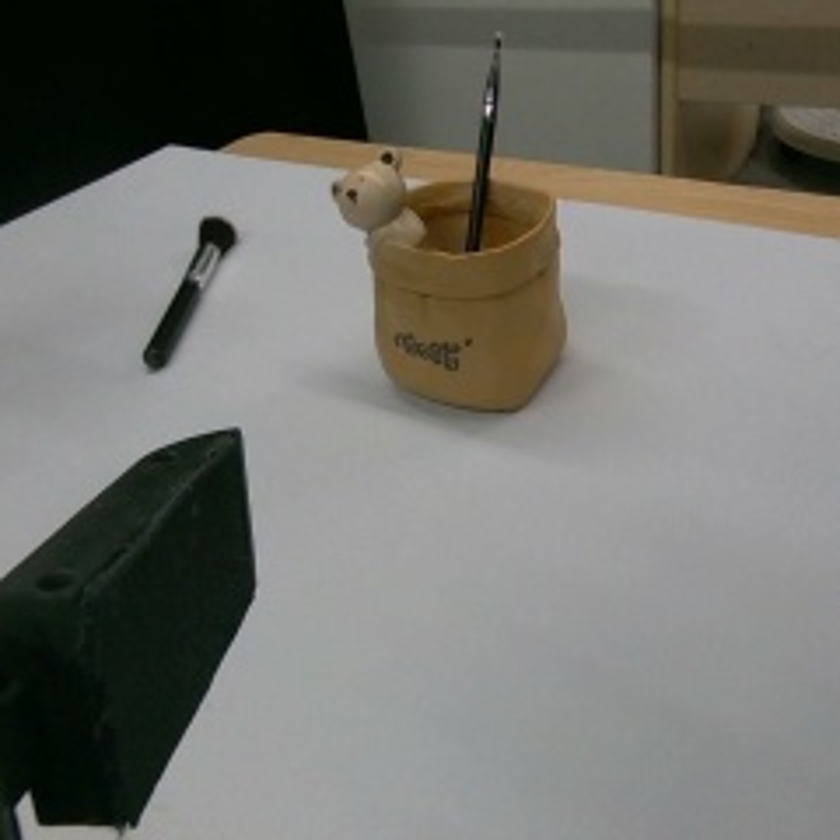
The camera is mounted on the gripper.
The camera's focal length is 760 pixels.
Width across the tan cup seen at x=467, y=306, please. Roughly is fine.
About 7 cm.

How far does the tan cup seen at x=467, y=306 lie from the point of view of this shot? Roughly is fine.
It's about 29 cm away.

